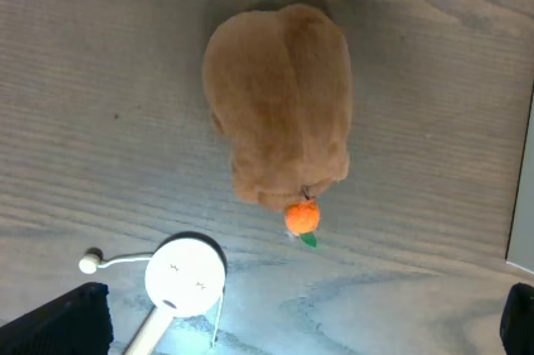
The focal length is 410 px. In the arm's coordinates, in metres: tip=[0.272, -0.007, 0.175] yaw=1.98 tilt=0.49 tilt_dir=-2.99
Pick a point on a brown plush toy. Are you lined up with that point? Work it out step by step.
Brown plush toy: pixel (276, 67)
Going straight down, the gripper lands at: (262, 214)
Offset right in the image ≈ 0.002 m
Offset up in the image ≈ 0.080 m
Image right, in the arm's axes = (cos(yaw), sin(yaw)) = (cos(1.98), sin(1.98)) = (-0.398, 0.917)
Image up, in the arm's axes = (-sin(yaw), cos(yaw)) = (-0.917, -0.398)
Move = offset right × image right + offset up × image up = 0.002 × (-0.398, 0.917) + 0.080 × (-0.917, -0.398) = (-0.074, -0.030) m
Target = tip + move = (0.272, -0.007) + (-0.074, -0.030) = (0.198, -0.037) m
Length of the move = √((-0.074)² + (-0.030)²) = 0.080 m
Lined up (within 0.02 m)? 0.080 ≥ 0.02, so no
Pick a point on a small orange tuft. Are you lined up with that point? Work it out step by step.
Small orange tuft: pixel (301, 211)
Going straight down, the gripper lands at: (262, 214)
Offset right in the image ≈ 0.020 m
Offset up in the image ≈ 0.006 m
Image right, in the arm's axes = (cos(yaw), sin(yaw)) = (cos(1.98), sin(1.98)) = (-0.398, 0.917)
Image up, in the arm's axes = (-sin(yaw), cos(yaw)) = (-0.917, -0.398)
Move = offset right × image right + offset up × image up = 0.020 × (-0.398, 0.917) + 0.006 × (-0.917, -0.398) = (-0.013, 0.016) m
Target = tip + move = (0.272, -0.007) + (-0.013, 0.016) = (0.259, 0.009) m
Length of the move = √((-0.013)² + 0.016²) = 0.021 m
Lined up (within 0.02 m)? 0.021 ≥ 0.02, so no
